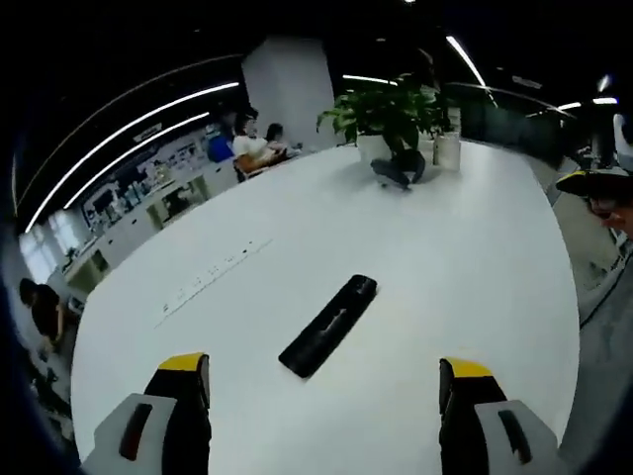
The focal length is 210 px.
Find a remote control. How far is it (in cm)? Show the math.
Location: (329, 326)
Opposite edges: (319, 314), (344, 337)
Size in the image = sqrt((344 - 319)^2 + (337 - 314)^2) = 34 px
Actual size ≈ 3.9 cm
Distance from the camera = focal length * actual size / size in the image = 210 * 3.9 / 34 = 24.1 cm
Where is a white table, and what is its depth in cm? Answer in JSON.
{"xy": [475, 246], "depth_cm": 29.1}
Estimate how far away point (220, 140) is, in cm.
218.0
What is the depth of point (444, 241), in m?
0.316
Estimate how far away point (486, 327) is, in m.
0.184
